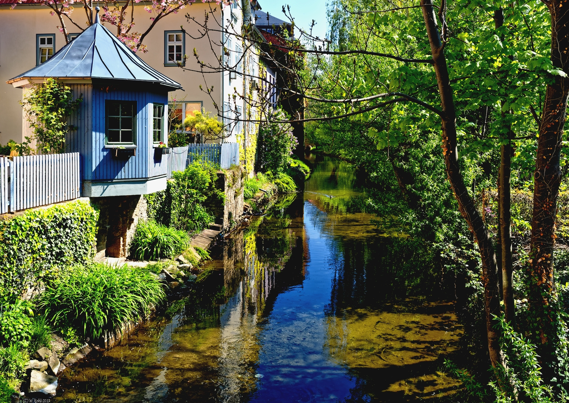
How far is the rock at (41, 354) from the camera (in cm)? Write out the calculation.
Edge pixels: (36, 359), (47, 347)
Real size ≈ 27.4 cm
Size in pixels = √((47 - 36)² + (359 - 347)²) = 16 px
Focal length ≈ 510 px
Distance from the camera = focal length · real size / size in pixels = 510 · 27.4 / 16 = 873.4 cm
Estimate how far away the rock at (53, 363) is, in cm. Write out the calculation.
Edge pixels: (52, 353), (56, 374)
Real size ≈ 37.0 cm
Size in pixels = √((56 - 52)² + (374 - 353)²) = 21 px
Distance from the camera = focal length · real size / size in pixels = 510 · 37.0 / 21 = 898.6 cm
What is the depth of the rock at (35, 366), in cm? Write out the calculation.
Edge pixels: (25, 363), (47, 366)
Real size ≈ 37.6 cm
Size in pixels = √((47 - 25)² + (366 - 363)²) = 22 px
Distance from the camera = focal length · real size / size in pixels = 510 · 37.6 / 22 = 871.6 cm
